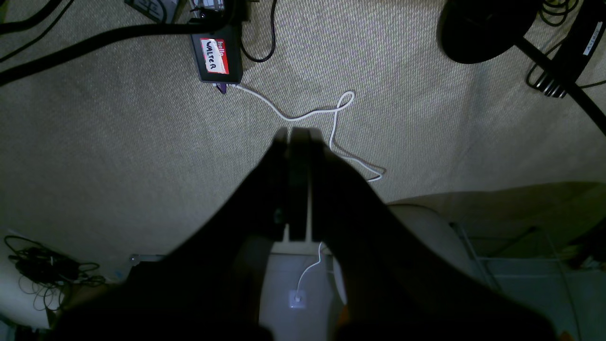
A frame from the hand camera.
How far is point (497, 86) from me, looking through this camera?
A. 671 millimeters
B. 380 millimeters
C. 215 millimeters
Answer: A
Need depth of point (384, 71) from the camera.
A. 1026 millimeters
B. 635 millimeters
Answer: B
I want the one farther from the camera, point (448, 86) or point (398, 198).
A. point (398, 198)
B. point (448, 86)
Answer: A
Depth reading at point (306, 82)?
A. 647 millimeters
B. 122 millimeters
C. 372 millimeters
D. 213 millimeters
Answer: A
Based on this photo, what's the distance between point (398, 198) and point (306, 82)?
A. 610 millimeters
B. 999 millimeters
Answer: A
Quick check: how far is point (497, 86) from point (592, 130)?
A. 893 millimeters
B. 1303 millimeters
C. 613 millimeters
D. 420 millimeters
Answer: D
